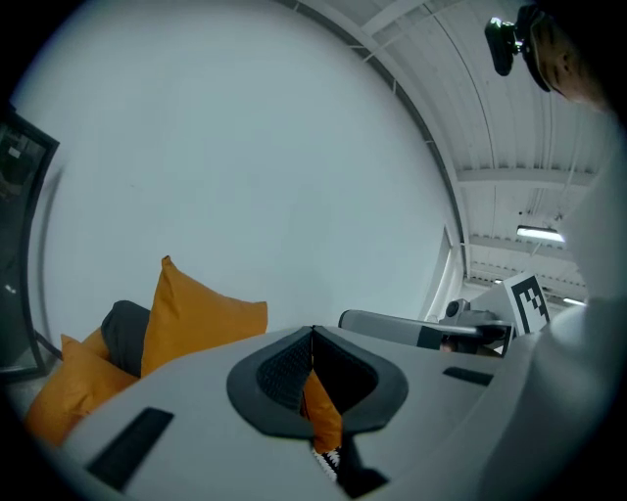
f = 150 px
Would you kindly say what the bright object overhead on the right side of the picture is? A ceiling light
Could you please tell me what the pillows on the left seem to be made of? Fabric
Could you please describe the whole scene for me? This is a wide fisheye view inside a room with a large pale wall and a white beamed ceiling. Orange and dark grey cushions sit at the lower left, and the gripper fills the bottom centre. A black-and-white patterned marker is on the right, and part of a person's hand can be seen at the top right.
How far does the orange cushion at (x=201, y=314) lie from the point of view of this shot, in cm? 25.9 centimetres
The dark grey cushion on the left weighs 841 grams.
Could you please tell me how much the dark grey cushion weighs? 841 grams
